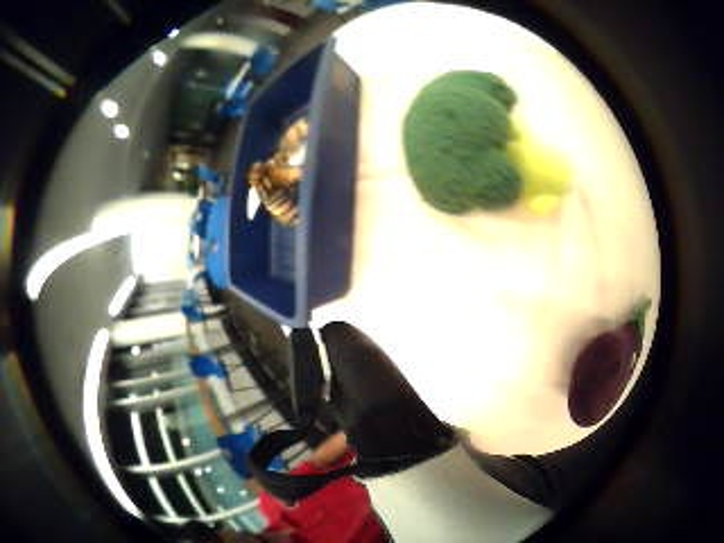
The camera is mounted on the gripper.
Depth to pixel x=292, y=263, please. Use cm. 30.2
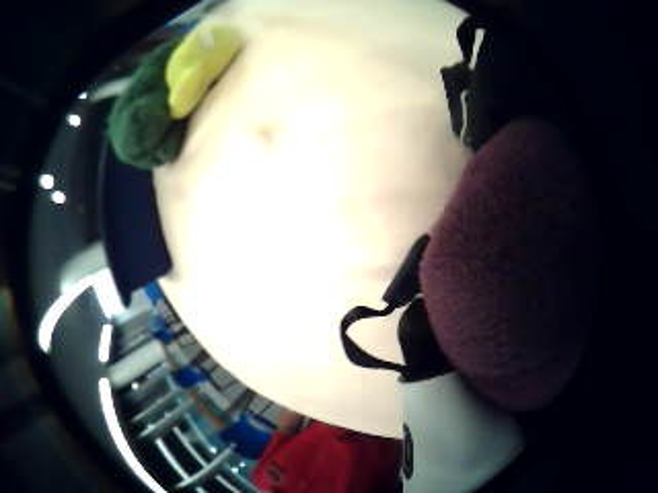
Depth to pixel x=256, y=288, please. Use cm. 11.6
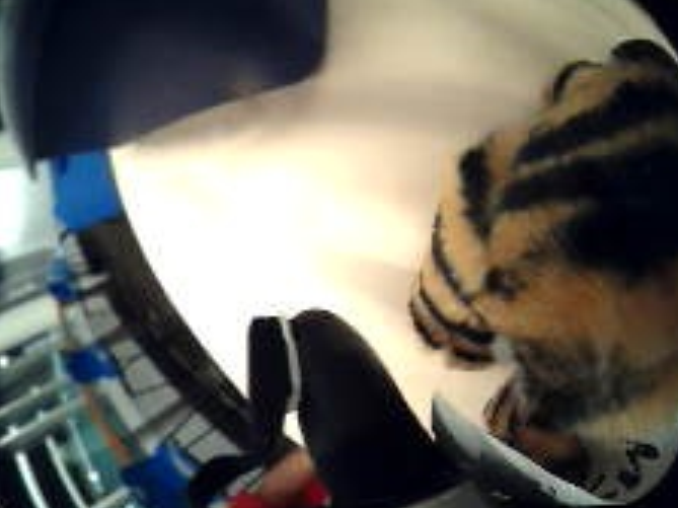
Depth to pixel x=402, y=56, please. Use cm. 7.3
